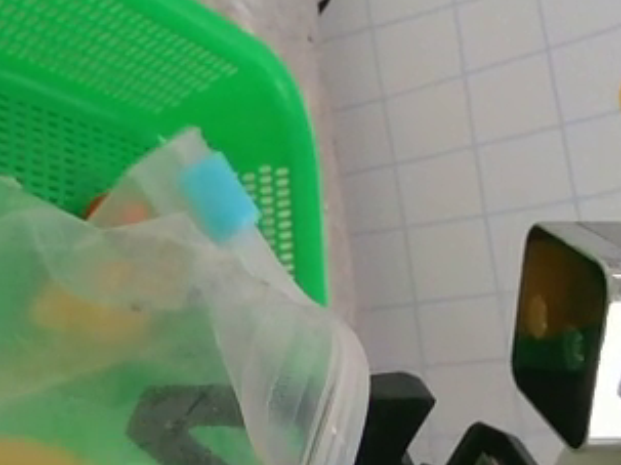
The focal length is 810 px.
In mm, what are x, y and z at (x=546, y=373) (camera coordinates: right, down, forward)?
(53, 32, 180)

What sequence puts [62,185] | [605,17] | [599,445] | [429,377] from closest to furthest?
[599,445]
[62,185]
[605,17]
[429,377]

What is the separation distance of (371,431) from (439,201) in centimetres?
61.6

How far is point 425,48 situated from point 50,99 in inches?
17.85

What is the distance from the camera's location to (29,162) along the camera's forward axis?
17.95 inches

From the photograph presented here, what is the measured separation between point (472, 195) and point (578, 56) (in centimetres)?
16.1

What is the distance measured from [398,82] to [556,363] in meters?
0.688

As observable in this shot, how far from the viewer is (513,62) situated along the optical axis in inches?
30.64

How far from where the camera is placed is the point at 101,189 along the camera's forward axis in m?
0.501

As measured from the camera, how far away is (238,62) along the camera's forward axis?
0.505m

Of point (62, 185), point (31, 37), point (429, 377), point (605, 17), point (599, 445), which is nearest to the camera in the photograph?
point (599, 445)

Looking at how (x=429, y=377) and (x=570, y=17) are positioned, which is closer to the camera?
(x=570, y=17)

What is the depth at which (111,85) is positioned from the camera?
1.622 feet

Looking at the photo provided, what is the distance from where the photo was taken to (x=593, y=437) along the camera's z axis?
0.525 ft

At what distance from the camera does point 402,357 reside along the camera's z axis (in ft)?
2.718

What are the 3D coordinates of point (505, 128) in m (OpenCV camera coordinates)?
(0.188, -0.100, 0.781)

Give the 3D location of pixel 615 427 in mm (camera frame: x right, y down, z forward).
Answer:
(61, 39, 159)

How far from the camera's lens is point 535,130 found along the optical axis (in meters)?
0.766

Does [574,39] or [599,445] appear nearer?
[599,445]

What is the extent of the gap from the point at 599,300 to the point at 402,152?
68.5 cm

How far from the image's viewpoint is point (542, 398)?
7.18 inches

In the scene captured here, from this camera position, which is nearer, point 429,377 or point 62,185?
point 62,185

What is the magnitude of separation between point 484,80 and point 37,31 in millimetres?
481
